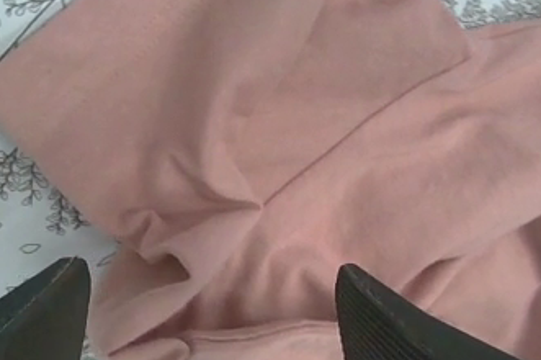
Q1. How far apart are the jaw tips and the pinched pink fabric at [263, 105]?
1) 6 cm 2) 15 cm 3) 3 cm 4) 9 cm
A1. 4

